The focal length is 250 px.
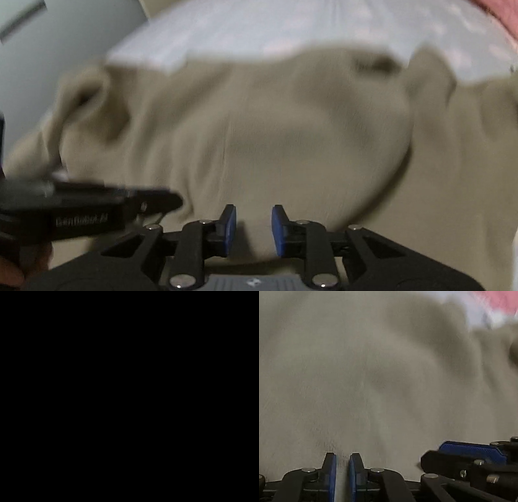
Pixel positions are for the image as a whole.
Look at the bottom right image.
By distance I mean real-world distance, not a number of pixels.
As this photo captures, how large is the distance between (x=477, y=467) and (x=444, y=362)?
0.138 meters

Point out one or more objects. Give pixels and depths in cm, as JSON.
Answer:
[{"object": "beige fleece garment", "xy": [311, 365], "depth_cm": 17.2}]

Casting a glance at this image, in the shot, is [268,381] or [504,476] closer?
[504,476]

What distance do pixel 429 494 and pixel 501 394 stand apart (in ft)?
0.991

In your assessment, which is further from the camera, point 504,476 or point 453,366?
point 453,366

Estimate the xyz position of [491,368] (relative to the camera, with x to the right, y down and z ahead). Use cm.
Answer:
(16.3, -4.4, 36.1)

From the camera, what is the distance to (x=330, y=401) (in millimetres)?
168

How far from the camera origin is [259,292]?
6.89 inches

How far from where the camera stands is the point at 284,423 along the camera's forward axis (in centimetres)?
14.3

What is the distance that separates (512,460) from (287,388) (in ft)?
0.517

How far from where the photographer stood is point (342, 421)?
0.547ft

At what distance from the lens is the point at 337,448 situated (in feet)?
0.510

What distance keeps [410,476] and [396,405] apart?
0.190ft

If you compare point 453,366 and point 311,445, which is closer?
point 311,445

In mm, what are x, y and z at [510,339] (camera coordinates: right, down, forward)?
(239, -107, 425)

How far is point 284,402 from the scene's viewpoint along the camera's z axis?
0.150m

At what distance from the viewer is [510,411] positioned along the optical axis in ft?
1.057

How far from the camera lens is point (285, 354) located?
6.53 inches
